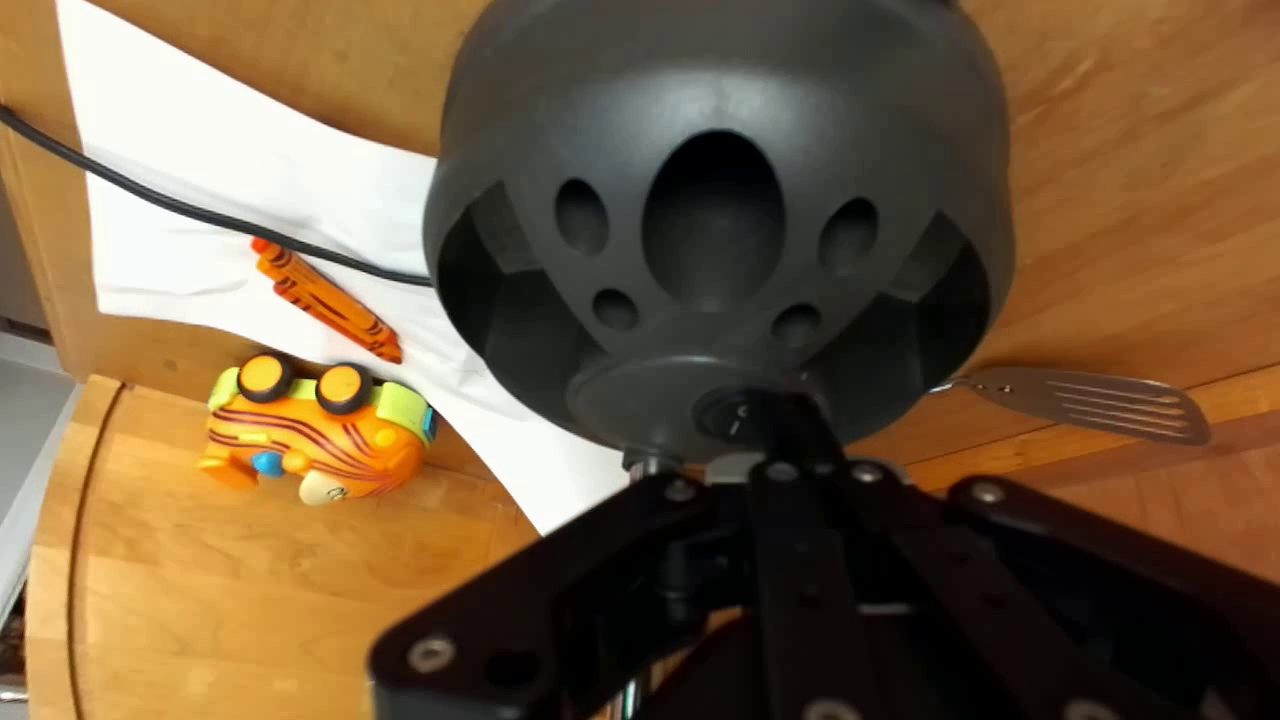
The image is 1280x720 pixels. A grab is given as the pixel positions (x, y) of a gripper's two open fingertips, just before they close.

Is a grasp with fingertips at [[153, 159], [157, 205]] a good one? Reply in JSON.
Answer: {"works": true}

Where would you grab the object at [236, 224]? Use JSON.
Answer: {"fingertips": [[171, 156], [182, 224]]}

